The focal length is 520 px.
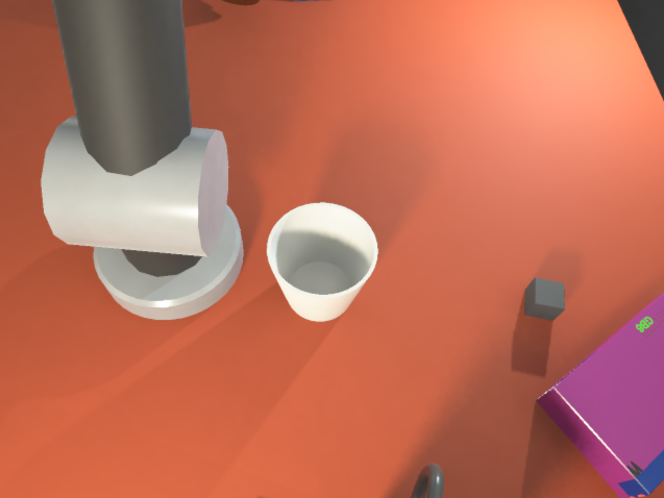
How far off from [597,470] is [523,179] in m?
0.30

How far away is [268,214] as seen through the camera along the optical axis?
0.54 meters

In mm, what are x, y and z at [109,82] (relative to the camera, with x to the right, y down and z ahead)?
(-137, -103, 323)

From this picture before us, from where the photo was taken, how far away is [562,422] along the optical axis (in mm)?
435

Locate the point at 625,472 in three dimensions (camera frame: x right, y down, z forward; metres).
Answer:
(0.221, 0.168, 0.395)

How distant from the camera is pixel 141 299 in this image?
0.45 m

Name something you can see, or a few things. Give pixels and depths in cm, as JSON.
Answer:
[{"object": "box", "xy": [654, 390], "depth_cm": 42.4}]

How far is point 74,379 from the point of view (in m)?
0.45

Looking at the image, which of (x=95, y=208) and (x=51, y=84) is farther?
(x=51, y=84)

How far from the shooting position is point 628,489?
403 millimetres

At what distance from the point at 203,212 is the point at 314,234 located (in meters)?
0.13

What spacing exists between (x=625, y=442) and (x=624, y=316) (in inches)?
5.55

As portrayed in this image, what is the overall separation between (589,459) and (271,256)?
30.8 centimetres

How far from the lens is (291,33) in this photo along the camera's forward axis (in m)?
0.69

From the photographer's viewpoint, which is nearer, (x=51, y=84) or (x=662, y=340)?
(x=662, y=340)

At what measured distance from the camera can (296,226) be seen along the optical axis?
1.513 feet

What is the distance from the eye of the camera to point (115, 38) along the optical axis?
1.008ft

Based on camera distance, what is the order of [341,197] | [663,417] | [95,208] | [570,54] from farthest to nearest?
[570,54]
[341,197]
[663,417]
[95,208]
